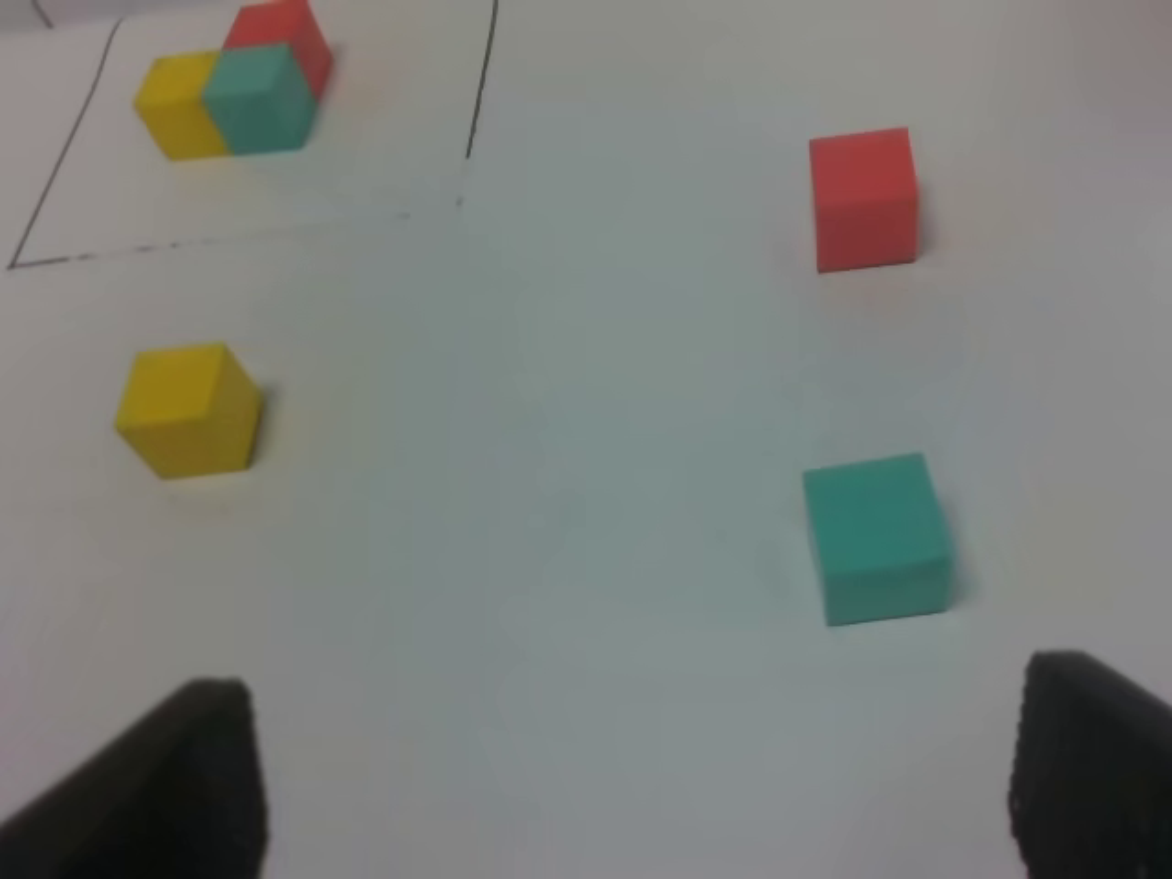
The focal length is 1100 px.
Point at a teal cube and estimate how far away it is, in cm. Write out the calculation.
Pixel: (879, 537)
Endpoints: (869, 462), (894, 617)
Size in pixels = sqrt((894 - 869)**2 + (617 - 462)**2) = 157 px
True size ~ 5.3 cm
Depth = focal length * true size / size in pixels = 1100 * 5.3 / 157 = 37.1 cm
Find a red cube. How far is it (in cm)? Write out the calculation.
Pixel: (865, 198)
Endpoints: (861, 132), (870, 266)
Size in pixels = sqrt((870 - 861)**2 + (266 - 132)**2) = 134 px
True size ~ 5.5 cm
Depth = focal length * true size / size in pixels = 1100 * 5.5 / 134 = 45.1 cm
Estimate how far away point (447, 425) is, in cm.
47.2
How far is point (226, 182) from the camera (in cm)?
61.1
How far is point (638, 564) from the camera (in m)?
0.41
